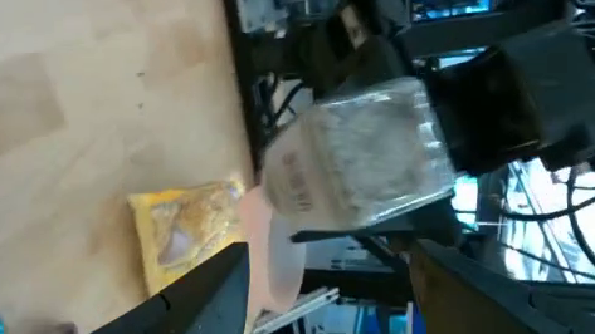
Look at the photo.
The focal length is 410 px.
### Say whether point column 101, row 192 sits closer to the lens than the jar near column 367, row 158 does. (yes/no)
No

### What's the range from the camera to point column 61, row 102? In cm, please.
I'd estimate 26.6 centimetres.

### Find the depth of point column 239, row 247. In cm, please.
10.0 centimetres from the camera.

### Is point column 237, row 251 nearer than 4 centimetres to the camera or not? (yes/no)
No

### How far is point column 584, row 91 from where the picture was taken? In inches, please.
Point column 584, row 91 sits about 6.7 inches away.

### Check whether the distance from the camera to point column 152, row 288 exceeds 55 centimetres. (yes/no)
No

